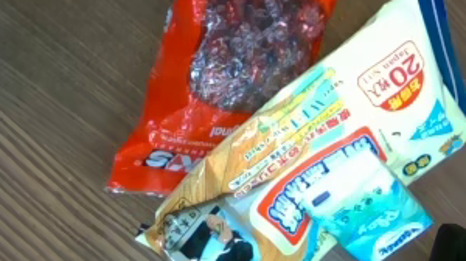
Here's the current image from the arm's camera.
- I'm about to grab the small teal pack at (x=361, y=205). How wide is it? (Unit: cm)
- 5.1 centimetres
